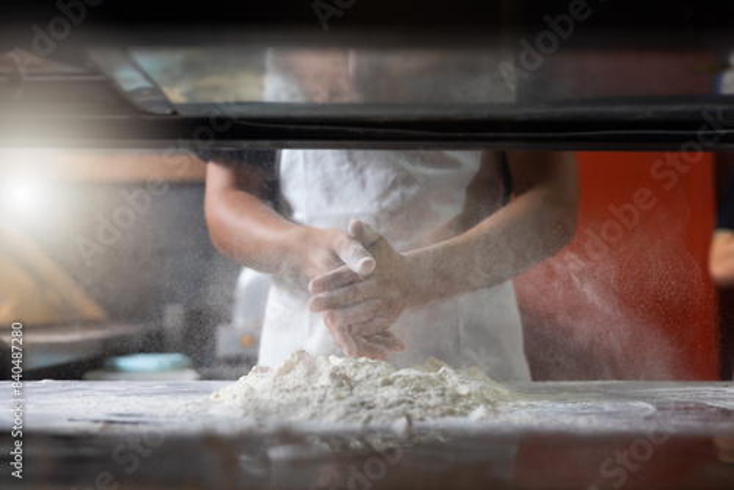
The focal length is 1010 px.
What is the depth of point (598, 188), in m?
1.83
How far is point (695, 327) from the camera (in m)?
1.65
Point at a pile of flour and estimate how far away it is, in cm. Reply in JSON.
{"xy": [355, 392], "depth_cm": 132.2}
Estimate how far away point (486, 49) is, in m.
1.21
